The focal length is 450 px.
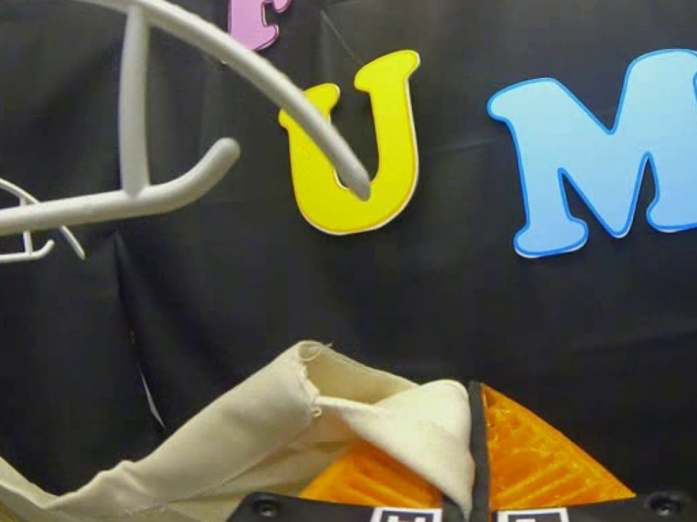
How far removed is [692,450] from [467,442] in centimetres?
64.7

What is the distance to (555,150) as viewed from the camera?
543mm

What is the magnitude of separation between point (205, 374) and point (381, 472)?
80.8 cm

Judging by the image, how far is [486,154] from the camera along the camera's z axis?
59.4 centimetres

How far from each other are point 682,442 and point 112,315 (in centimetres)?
109.6

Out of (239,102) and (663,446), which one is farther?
(239,102)

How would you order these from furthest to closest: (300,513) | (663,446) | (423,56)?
1. (423,56)
2. (663,446)
3. (300,513)

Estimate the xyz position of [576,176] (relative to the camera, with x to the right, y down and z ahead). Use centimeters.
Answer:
(31.1, -12.9, 53.1)

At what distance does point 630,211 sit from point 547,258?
138mm

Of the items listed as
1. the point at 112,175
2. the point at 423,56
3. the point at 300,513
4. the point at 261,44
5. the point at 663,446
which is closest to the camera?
the point at 300,513

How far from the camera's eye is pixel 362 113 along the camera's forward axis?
70.2 centimetres

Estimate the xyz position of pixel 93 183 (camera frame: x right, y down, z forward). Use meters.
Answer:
(-0.707, -0.196, 1.023)

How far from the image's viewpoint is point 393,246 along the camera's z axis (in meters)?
0.664

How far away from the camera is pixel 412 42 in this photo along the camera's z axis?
64.9 centimetres

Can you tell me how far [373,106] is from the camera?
0.691 meters

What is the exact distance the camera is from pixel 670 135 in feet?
1.497

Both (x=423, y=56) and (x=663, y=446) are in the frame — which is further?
(x=423, y=56)

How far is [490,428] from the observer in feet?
0.370

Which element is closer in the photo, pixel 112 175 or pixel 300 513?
pixel 300 513

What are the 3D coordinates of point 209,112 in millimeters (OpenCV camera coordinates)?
(-317, -341, 864)

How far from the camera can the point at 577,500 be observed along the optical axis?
7.5 cm

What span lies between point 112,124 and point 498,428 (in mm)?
1175

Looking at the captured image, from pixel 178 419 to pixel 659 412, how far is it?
0.913 metres
